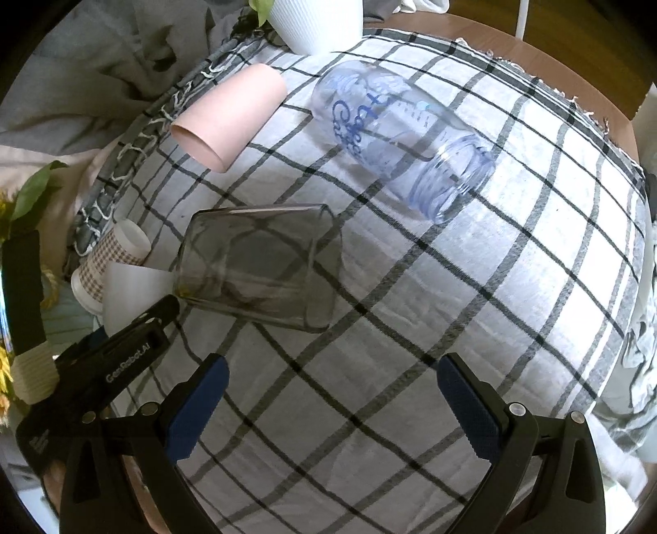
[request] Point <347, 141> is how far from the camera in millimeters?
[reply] 139
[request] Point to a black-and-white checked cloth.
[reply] <513, 229>
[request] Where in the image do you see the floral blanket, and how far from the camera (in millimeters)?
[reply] can't see any floral blanket
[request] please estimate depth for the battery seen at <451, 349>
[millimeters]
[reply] not in the image
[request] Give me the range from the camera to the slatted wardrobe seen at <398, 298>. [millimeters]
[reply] not visible
